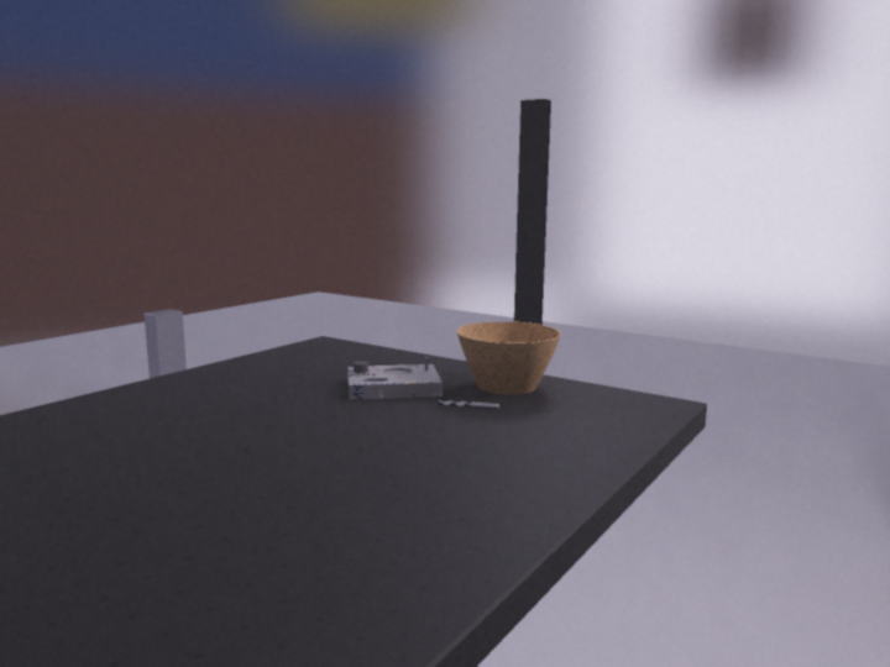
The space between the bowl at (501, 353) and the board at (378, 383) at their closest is 0.04 metres.
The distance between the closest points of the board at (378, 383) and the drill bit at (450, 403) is 0.03 metres.
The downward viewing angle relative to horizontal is 12°.
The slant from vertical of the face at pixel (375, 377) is 89°.
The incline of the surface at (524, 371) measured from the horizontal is 67°.
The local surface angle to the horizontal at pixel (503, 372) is 67°.
